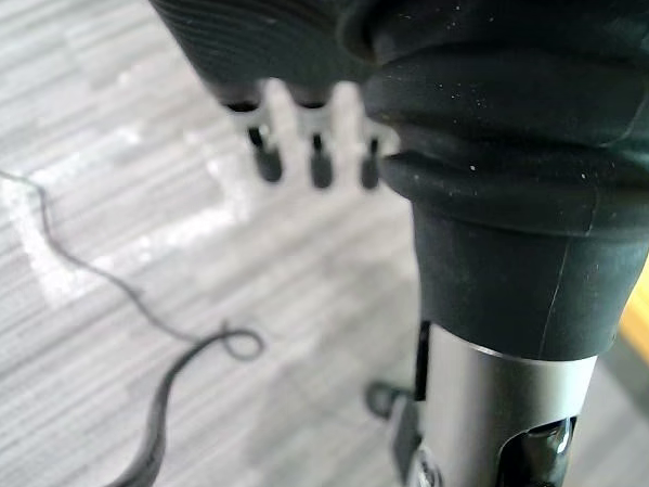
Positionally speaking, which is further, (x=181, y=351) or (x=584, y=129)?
(x=181, y=351)

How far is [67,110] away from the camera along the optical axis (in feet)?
2.474

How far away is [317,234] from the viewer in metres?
0.614

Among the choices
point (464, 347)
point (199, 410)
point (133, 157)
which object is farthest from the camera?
point (133, 157)

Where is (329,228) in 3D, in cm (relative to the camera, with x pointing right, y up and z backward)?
(1.1, 2.8, -61.8)

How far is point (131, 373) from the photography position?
0.534 m

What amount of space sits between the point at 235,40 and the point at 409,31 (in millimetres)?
45

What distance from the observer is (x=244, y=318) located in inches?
22.07

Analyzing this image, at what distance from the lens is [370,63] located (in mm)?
80

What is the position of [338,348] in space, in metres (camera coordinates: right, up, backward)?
(0.024, -0.173, -0.535)

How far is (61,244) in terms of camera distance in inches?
24.63

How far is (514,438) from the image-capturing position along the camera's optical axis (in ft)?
0.370

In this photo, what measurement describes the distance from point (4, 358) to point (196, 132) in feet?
1.726

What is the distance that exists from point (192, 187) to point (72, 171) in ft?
0.841

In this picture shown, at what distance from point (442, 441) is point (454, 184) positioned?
0.391 ft

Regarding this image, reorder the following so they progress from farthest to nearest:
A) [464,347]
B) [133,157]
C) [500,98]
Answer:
[133,157] > [464,347] > [500,98]

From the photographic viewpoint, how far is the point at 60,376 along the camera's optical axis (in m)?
0.537

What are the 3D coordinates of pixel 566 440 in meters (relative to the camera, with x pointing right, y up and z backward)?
(0.080, -0.066, -0.106)

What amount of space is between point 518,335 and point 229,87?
10.7cm

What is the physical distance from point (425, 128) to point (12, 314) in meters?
0.772

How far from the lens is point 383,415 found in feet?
1.628

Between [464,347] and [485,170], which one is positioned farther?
[464,347]

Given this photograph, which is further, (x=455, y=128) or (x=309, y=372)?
(x=309, y=372)
